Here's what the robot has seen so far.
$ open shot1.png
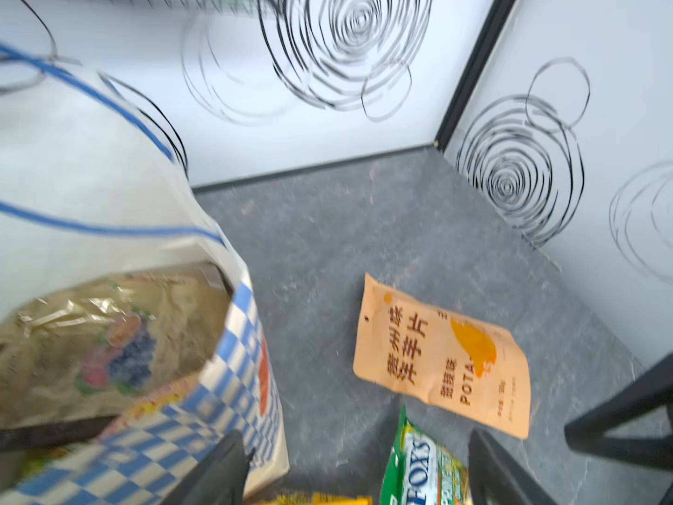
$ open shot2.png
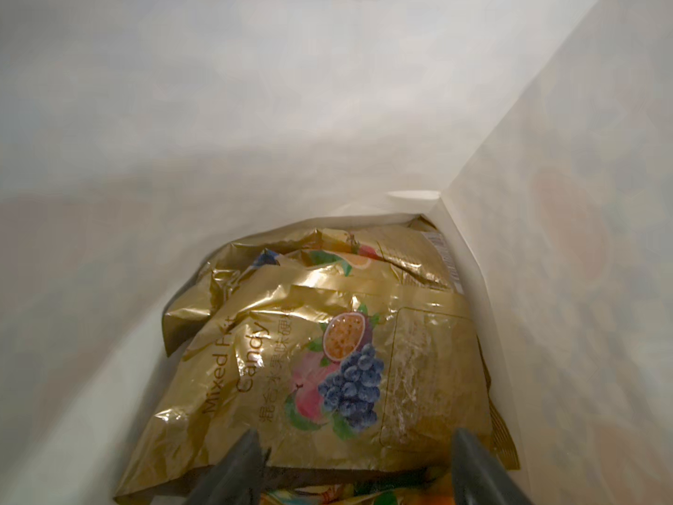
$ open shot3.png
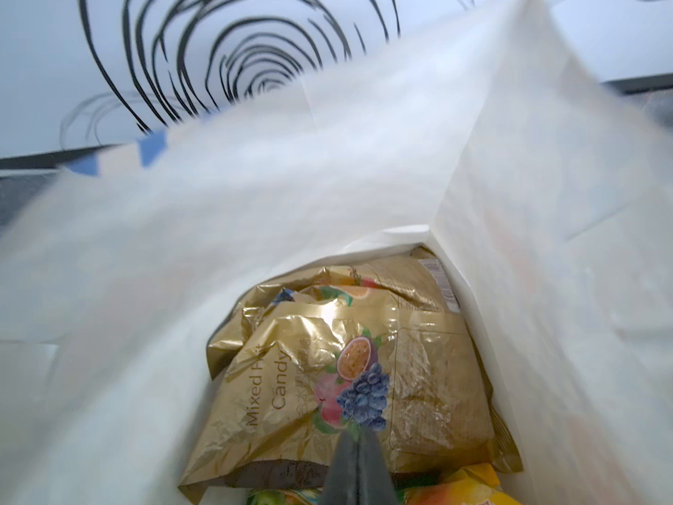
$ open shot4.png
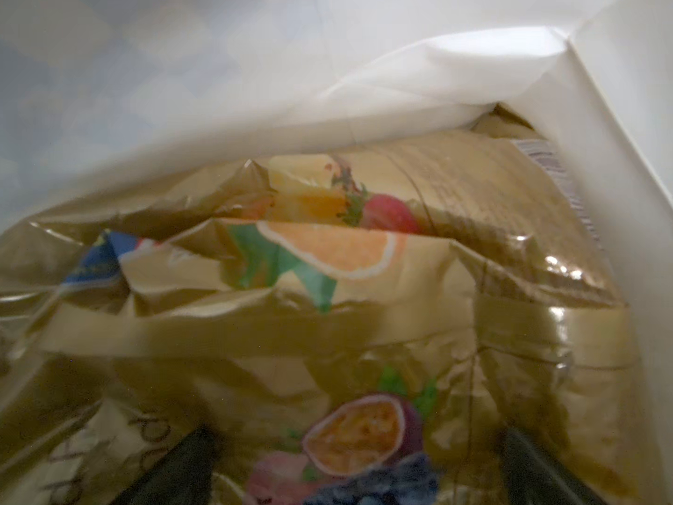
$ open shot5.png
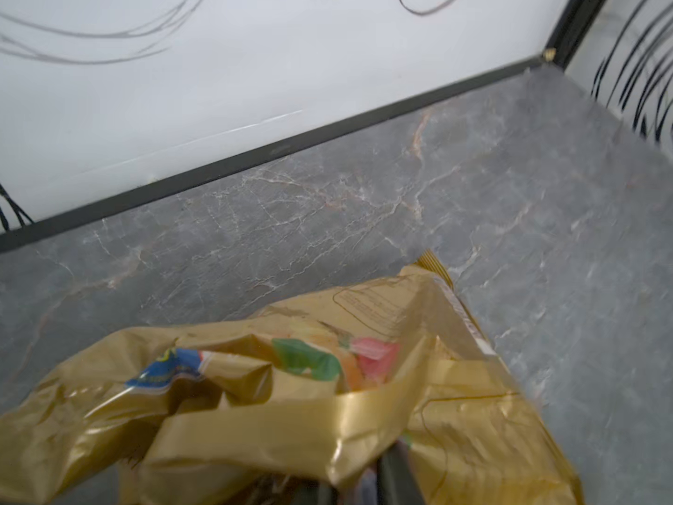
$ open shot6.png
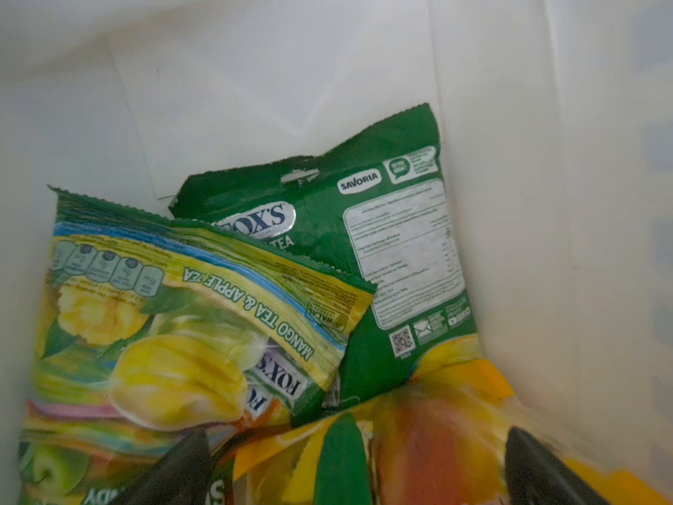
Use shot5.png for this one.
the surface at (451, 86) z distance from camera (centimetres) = 36.3
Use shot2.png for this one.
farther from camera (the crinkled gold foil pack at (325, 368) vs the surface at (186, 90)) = crinkled gold foil pack at (325, 368)
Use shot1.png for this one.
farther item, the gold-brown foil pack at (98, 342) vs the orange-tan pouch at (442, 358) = orange-tan pouch
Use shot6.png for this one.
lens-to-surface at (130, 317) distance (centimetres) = 13.1
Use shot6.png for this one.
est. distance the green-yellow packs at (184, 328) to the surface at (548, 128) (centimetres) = 14.9
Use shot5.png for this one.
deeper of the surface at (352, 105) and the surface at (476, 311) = surface at (352, 105)
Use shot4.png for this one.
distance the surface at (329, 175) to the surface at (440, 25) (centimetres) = 4.4
